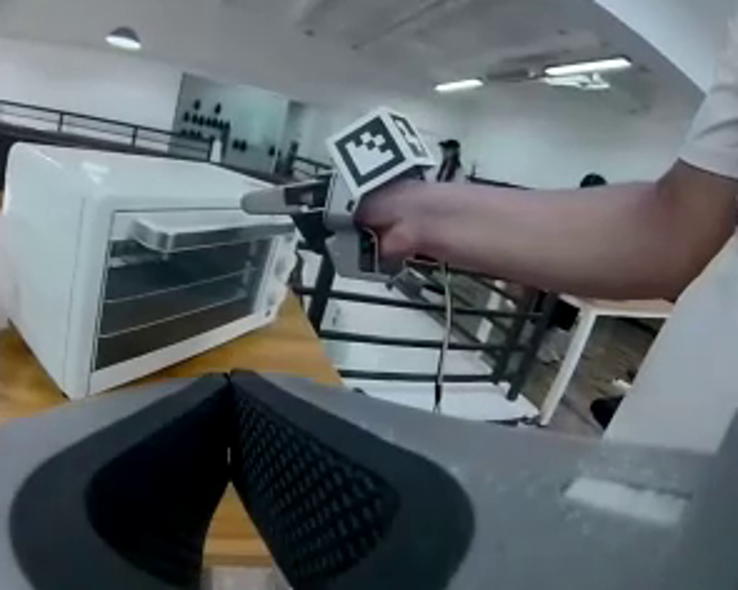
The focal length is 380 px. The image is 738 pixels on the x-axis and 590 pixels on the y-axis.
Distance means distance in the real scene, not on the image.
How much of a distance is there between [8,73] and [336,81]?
5602mm

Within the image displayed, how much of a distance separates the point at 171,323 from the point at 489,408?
2.00 m

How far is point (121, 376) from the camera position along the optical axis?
1.373 ft

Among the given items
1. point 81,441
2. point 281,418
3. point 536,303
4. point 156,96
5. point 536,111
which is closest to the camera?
point 81,441

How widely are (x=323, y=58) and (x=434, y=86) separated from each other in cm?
206.3

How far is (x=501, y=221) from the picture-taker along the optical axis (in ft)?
1.21

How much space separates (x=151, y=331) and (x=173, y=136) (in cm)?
591.1

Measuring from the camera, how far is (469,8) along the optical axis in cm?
396.3

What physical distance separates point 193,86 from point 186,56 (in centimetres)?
55.6

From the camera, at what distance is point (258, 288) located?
0.65 meters

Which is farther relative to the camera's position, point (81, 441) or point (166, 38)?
point (166, 38)

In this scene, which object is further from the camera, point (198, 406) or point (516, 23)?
point (516, 23)

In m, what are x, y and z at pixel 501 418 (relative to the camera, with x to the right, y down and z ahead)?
(0.705, 0.656, 2.132)

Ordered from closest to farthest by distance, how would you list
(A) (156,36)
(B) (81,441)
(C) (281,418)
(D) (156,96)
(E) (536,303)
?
(B) (81,441) < (C) (281,418) < (E) (536,303) < (A) (156,36) < (D) (156,96)

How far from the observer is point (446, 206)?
0.35 metres

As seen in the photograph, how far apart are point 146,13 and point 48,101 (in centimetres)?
221.4

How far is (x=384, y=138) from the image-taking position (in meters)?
0.33

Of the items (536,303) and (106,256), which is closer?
(106,256)

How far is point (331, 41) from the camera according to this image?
5.30m

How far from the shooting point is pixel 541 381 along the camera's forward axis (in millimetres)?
3006

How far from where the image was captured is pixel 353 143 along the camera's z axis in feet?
1.09

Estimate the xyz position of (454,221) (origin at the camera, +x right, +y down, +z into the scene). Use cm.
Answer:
(8.0, -6.5, 35.9)

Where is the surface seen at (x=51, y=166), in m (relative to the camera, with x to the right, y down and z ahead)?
(-0.351, -0.129, 0.304)
